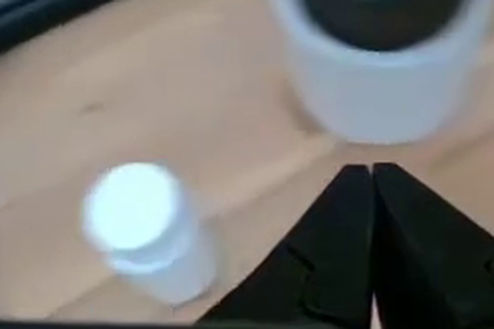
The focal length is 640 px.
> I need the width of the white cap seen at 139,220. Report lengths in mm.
37 millimetres
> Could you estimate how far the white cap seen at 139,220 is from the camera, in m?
0.23 metres
